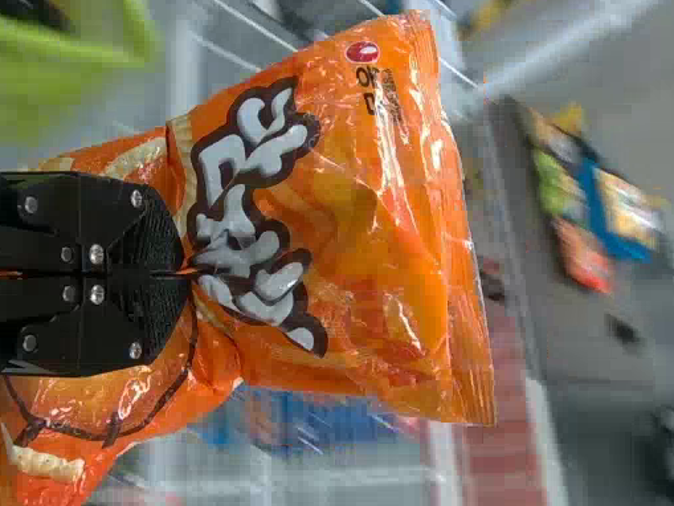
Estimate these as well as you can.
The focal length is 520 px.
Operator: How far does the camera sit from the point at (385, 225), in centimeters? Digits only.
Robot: 17.4
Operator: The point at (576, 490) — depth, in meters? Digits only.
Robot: 2.397
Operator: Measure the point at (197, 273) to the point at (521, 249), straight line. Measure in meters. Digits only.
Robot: 1.023
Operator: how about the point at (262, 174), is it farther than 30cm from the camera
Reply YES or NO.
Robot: NO.
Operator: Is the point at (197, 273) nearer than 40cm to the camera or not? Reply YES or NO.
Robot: YES.
